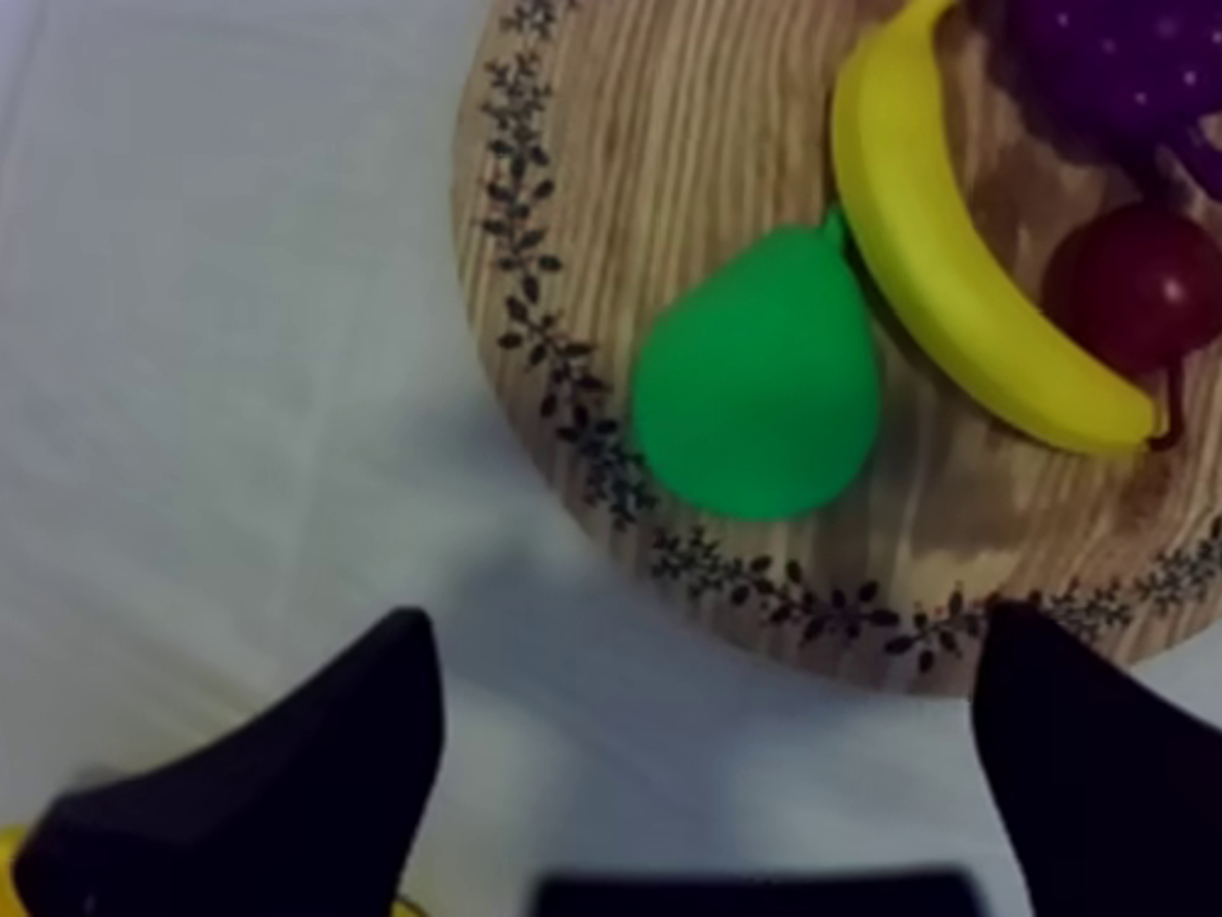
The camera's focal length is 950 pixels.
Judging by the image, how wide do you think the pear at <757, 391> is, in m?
0.070 metres
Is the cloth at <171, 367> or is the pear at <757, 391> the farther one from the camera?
The cloth
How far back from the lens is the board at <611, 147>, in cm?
28.7 centimetres
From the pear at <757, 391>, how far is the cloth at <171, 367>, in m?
0.243 metres
